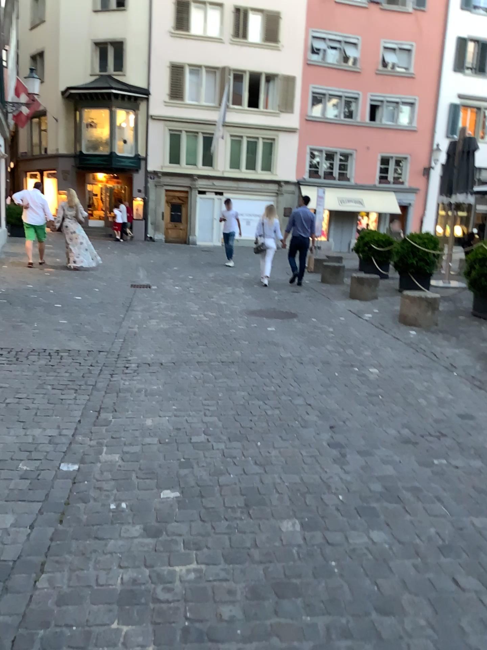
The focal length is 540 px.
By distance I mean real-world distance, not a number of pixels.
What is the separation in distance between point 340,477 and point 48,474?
1.49 metres

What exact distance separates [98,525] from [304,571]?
89 centimetres

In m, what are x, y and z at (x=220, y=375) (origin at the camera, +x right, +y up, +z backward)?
(-0.18, -0.48, -4.48)

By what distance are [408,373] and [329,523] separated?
2787mm

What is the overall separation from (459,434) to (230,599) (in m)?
2.20

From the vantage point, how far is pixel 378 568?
81.7 inches

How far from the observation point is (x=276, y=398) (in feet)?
13.1

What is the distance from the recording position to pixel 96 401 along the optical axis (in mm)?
3758

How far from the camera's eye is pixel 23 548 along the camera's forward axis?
212 cm

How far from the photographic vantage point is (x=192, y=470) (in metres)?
2.82

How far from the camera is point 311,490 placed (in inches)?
104

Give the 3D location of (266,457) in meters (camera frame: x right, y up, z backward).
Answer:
(0.13, -0.77, -2.99)

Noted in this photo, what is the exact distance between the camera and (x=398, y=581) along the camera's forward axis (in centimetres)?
201

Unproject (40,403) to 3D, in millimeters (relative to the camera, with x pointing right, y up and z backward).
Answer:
(-1366, -580, -3633)

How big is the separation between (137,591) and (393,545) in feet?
3.45

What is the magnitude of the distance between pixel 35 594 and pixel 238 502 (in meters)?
0.95

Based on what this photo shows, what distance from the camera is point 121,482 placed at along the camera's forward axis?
8.73ft

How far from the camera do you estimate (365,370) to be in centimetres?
486
